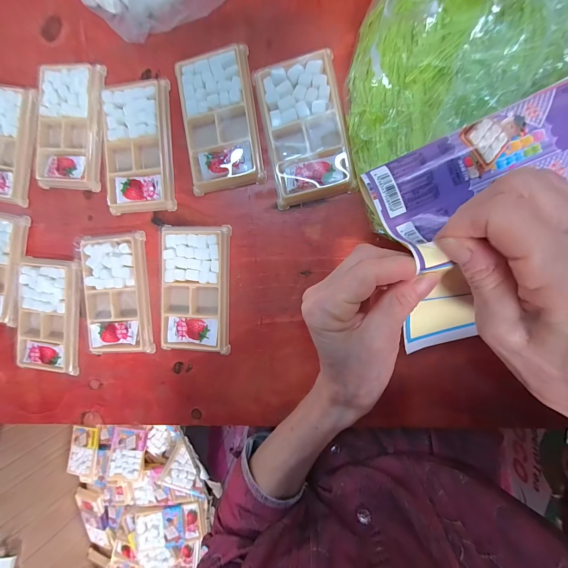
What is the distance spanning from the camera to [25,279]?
1.043ft

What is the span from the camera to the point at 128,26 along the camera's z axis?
0.287 meters

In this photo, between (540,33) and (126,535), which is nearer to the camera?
(540,33)

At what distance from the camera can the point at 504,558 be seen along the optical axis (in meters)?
0.176

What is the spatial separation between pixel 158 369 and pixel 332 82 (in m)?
0.353

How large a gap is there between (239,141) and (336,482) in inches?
13.63

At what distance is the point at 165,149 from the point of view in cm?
28.9

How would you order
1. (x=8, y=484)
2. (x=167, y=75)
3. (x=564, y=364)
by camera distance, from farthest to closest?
(x=8, y=484), (x=167, y=75), (x=564, y=364)

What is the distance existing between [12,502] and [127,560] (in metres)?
0.253

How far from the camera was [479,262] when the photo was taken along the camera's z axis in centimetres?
13.5

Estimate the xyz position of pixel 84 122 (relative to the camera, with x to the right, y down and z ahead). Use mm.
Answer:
(-224, -182, 302)

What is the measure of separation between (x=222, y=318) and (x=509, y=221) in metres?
0.244

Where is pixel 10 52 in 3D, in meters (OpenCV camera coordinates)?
(-0.333, -0.282, 0.329)

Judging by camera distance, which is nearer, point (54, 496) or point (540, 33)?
point (540, 33)

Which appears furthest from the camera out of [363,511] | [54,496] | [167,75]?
[54,496]

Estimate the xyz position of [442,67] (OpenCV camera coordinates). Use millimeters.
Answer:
(136, -186, 232)

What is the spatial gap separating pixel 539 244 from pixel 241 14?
1.124 feet

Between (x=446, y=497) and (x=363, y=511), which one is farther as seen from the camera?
(x=363, y=511)

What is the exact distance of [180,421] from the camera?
30.9 cm

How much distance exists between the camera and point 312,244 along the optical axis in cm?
27.4

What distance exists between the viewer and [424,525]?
0.664ft

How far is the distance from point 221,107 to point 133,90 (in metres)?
0.105

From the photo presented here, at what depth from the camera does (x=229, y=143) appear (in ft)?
0.896
